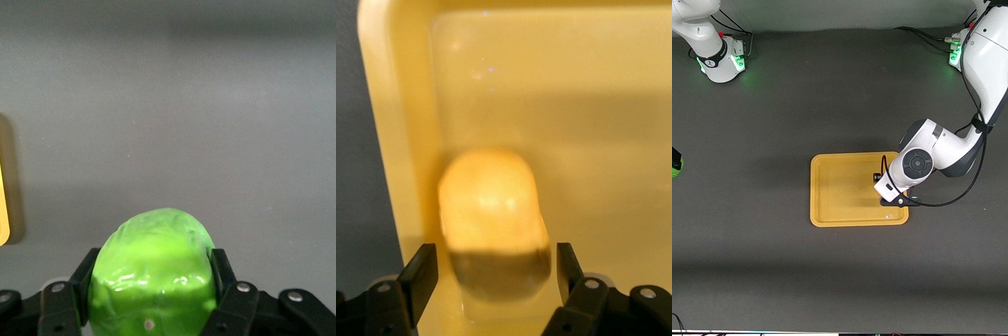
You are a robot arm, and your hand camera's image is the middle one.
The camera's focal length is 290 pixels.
How long does the potato @ x=492, y=217 measure from end to end? Report lengths in cm.
Answer:
8.4 centimetres
What does the potato @ x=492, y=217 measure across? Report lengths in cm.
Answer:
5.2 centimetres
